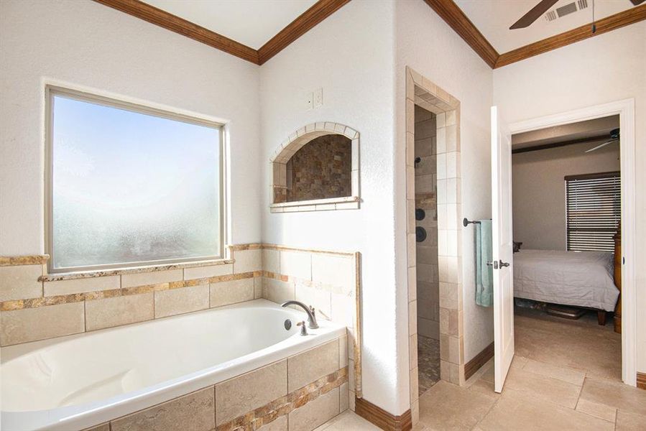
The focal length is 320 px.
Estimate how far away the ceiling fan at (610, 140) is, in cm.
365.0
